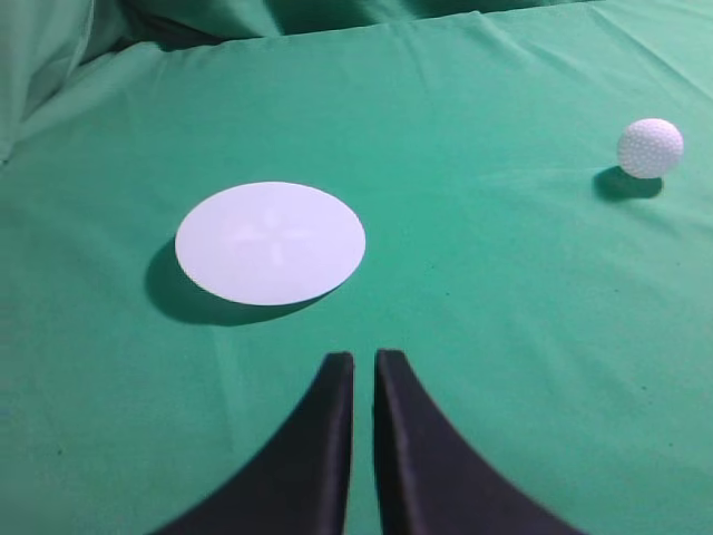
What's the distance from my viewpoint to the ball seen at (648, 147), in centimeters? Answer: 35.2 cm.
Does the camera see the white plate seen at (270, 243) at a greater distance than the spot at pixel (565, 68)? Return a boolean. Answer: False
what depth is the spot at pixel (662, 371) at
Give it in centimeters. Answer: 25.9 cm.
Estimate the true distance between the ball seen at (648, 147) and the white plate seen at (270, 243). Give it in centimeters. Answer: 24.9 cm.
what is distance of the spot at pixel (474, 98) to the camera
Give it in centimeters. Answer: 49.5 cm.
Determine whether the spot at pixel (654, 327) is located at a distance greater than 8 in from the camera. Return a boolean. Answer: True
